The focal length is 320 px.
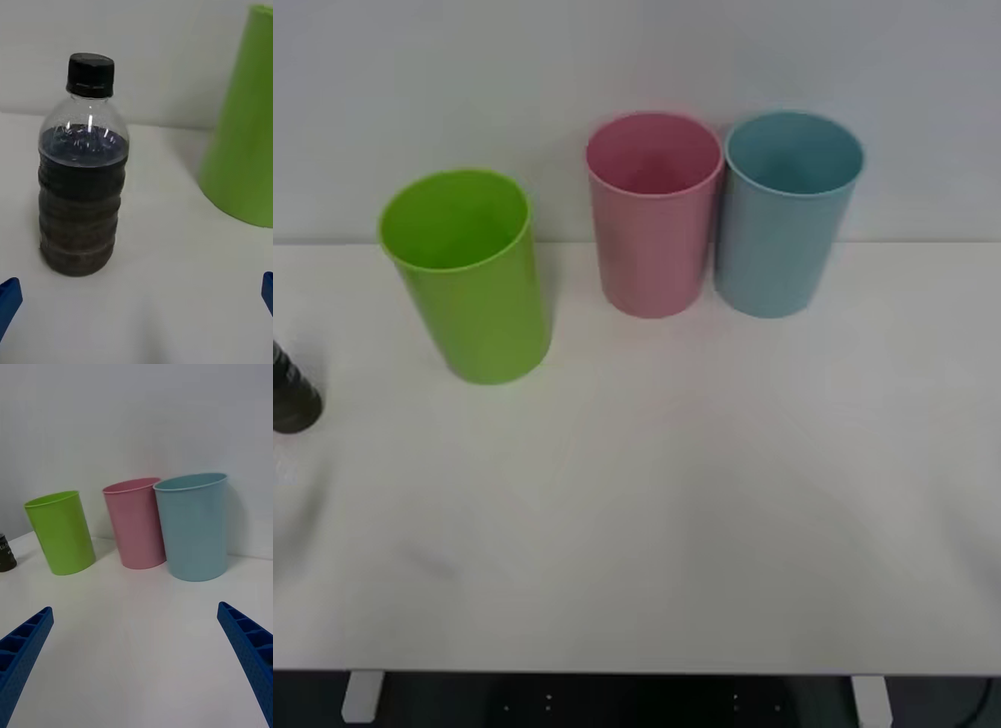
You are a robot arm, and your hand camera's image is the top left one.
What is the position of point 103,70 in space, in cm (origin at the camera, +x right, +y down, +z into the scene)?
(-2.1, -7.2, 21.0)

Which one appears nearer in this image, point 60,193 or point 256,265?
point 60,193

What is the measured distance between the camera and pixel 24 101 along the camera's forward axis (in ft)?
1.78

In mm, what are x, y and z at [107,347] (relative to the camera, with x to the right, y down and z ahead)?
(-22, 125, 238)

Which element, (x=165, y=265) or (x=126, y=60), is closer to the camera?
(x=165, y=265)

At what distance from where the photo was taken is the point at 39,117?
0.55 metres

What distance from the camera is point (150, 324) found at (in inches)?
10.24

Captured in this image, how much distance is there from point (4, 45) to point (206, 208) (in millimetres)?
383

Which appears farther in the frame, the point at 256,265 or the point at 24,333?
the point at 256,265

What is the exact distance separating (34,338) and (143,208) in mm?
200

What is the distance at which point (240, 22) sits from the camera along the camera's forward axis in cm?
51.4

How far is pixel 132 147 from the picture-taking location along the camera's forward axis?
52.0 centimetres

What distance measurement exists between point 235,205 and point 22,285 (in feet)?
0.86

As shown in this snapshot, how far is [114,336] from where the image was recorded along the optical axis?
0.808 ft

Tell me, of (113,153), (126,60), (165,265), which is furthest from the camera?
(126,60)

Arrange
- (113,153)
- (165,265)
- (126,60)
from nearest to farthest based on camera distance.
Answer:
(113,153) → (165,265) → (126,60)

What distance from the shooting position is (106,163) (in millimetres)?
233

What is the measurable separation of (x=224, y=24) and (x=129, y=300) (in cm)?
45.0

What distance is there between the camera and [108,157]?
9.18 inches

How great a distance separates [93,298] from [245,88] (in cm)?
26.4

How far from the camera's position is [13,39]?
49.1 cm

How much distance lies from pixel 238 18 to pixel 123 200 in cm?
35.0

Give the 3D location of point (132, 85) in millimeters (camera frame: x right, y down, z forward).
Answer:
(-7, -164, 554)
